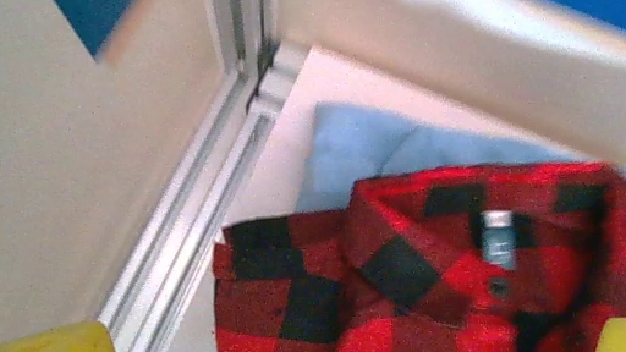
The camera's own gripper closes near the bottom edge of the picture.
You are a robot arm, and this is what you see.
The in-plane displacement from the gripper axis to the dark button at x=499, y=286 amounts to 8.7 centimetres right and 11.3 centimetres down.
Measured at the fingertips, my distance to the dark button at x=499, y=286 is 21.0 centimetres.
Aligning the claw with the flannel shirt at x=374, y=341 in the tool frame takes 1.3 centimetres right and 12.8 centimetres down.
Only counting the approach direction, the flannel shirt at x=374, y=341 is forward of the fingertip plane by 12.6 centimetres.
